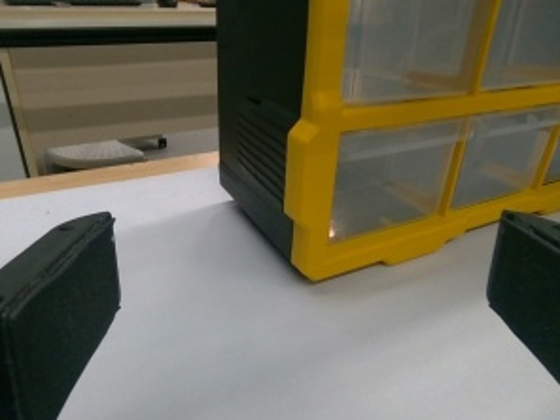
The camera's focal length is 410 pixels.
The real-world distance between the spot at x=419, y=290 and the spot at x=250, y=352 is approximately 5 in.
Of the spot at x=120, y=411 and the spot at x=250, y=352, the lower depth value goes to the spot at x=120, y=411.
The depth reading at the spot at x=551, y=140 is 14 in.
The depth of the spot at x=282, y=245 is 11 in.
